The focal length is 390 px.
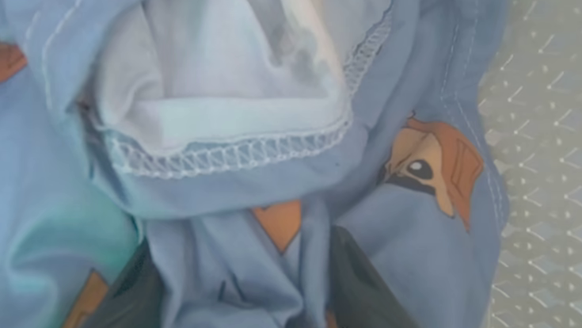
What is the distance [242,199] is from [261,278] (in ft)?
0.059

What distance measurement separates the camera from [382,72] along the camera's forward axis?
0.115 m

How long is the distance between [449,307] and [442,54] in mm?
81

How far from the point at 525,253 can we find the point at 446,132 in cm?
5.5

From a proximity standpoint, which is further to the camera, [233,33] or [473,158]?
[473,158]

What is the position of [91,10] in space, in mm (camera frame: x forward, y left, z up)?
(75, 40, 31)

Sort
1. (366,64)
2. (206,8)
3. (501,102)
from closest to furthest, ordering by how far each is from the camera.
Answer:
(206,8), (366,64), (501,102)

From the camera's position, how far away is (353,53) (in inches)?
4.48

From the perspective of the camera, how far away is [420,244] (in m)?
0.100

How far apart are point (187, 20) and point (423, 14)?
3.00 inches

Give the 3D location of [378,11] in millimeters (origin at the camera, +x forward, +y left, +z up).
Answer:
(118, -26, 45)

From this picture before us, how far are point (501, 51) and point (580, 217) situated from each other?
0.059 metres

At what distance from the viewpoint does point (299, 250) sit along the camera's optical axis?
0.297 ft

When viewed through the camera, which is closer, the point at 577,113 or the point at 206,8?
the point at 206,8

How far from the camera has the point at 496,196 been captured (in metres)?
0.139

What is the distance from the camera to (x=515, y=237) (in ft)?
0.478

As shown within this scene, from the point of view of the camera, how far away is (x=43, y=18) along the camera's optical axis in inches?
2.94

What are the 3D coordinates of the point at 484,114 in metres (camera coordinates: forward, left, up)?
(0.152, -0.072, 0.018)

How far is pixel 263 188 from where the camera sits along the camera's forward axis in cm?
8.7

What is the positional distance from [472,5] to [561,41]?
0.028 metres

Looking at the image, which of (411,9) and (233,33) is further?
(411,9)

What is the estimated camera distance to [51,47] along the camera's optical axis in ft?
0.242

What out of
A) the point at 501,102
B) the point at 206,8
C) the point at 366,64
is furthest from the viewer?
the point at 501,102
